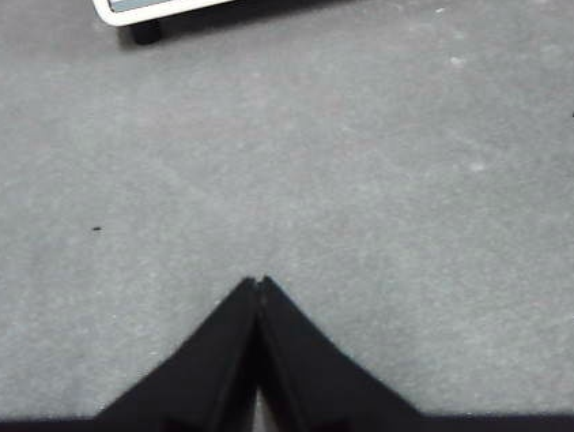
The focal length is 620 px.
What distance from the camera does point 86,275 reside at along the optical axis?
254 mm

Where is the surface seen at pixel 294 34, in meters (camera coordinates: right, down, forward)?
(0.005, -0.109, 0.364)

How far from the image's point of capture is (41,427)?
5.8 centimetres

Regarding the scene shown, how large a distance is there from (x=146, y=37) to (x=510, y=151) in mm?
228

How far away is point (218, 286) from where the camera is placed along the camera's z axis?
9.48 inches

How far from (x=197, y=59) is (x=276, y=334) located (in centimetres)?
28.4

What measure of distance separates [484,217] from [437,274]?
0.035 metres

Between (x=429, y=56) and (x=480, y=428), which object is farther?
(x=429, y=56)

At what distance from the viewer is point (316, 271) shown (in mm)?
240

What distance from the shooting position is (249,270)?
0.245 meters

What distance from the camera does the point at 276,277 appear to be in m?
0.240

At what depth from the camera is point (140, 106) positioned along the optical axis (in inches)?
13.11

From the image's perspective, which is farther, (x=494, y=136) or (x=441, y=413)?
(x=494, y=136)

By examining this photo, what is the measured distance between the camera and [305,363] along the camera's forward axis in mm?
94

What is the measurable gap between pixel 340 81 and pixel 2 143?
0.185 meters

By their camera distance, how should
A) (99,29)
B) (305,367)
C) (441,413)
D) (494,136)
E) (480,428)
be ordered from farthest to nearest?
(99,29), (494,136), (441,413), (305,367), (480,428)

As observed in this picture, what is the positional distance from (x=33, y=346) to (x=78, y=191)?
0.277ft

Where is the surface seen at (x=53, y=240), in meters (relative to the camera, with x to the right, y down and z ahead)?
(-0.103, 0.011, 0.271)

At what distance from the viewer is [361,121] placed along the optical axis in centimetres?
30.0

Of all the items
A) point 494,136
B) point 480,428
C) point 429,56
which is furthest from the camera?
point 429,56

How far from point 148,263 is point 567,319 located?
0.511ft

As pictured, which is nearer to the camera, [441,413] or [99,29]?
[441,413]

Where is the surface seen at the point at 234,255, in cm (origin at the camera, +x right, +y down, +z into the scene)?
(-2.1, 1.6, 25.1)
